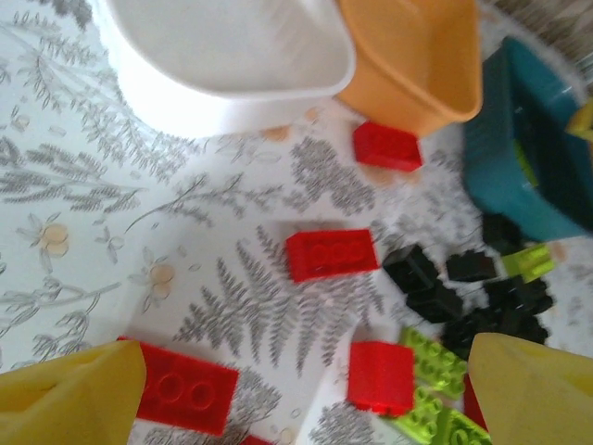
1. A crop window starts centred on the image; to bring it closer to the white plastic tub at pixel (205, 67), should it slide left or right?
left
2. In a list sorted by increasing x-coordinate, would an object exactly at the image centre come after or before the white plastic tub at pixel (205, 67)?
after
